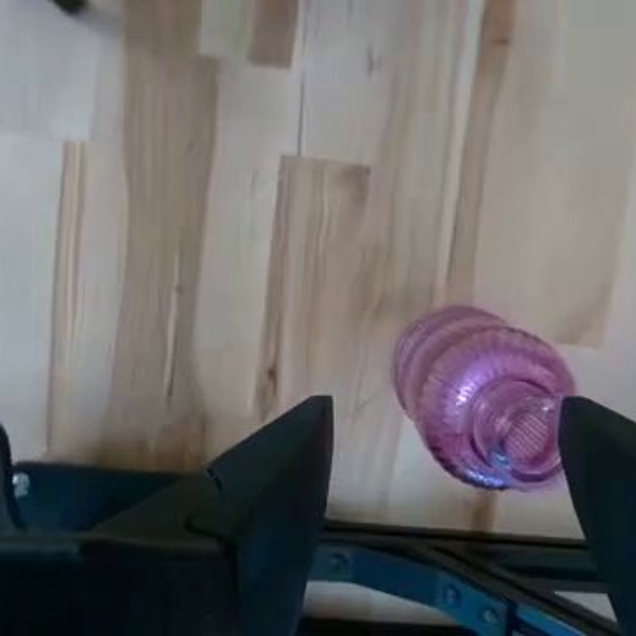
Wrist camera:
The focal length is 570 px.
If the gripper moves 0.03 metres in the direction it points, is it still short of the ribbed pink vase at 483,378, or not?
yes
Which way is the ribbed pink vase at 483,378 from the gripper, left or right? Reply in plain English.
Should be right.
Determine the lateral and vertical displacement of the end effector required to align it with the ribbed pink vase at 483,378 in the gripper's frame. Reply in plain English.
It's 0.017 metres to the right and 0.028 metres down in the gripper's frame.
